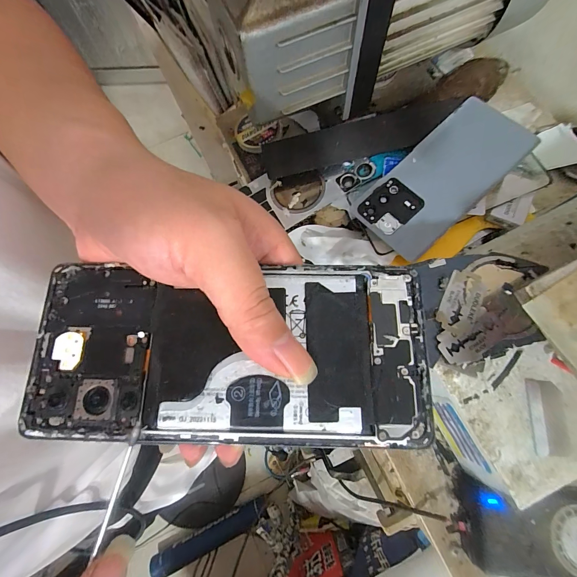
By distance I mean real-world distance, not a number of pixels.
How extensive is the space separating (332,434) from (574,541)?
0.207 metres

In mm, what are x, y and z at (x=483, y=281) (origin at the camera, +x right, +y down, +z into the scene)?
(123, -4, 198)

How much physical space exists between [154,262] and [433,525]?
0.270m

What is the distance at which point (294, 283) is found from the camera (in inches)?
5.40

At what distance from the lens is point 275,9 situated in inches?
7.65

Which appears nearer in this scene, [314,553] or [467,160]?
[467,160]

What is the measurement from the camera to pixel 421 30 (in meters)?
0.244

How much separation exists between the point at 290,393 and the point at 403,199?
0.710 feet

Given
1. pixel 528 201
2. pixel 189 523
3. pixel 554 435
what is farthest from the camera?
pixel 189 523

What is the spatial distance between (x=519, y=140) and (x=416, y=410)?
276 millimetres

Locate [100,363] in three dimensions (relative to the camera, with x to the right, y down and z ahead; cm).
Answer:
(-7.8, 3.1, 13.0)

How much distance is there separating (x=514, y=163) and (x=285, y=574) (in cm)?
105.1

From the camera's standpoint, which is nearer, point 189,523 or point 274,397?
point 274,397

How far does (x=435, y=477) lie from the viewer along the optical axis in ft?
0.786

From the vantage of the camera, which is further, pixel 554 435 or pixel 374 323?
pixel 554 435

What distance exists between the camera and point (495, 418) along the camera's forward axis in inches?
6.99

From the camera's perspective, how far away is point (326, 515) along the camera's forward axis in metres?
1.012

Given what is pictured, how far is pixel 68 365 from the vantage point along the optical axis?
0.130 metres

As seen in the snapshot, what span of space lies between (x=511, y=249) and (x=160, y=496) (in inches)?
14.50

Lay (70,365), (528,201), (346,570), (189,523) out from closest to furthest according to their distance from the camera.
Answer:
(70,365)
(528,201)
(346,570)
(189,523)

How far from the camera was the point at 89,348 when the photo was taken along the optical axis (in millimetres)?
132

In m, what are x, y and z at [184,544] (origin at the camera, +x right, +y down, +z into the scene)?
(-0.363, 0.894, 1.092)

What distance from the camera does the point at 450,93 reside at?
291 mm
